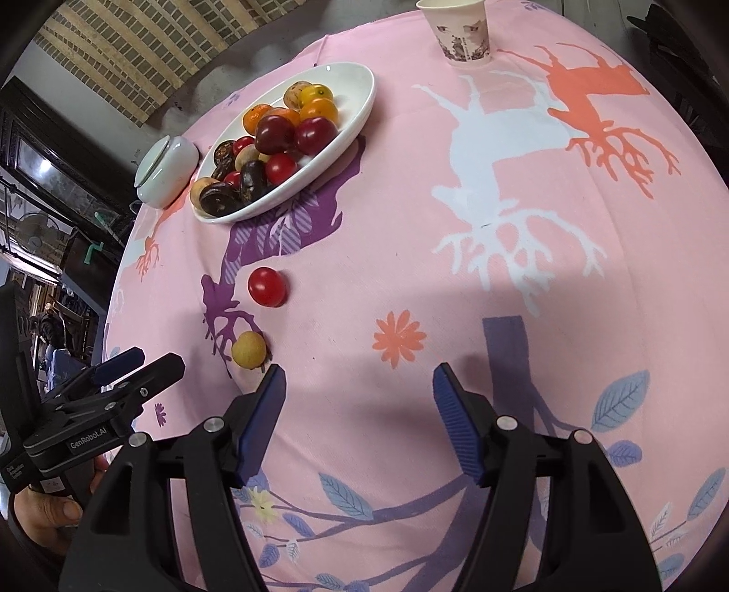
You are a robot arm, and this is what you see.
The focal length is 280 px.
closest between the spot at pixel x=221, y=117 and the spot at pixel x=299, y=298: the spot at pixel x=299, y=298
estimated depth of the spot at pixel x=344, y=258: 7.9 inches
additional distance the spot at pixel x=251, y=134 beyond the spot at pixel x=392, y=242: 4.3 inches
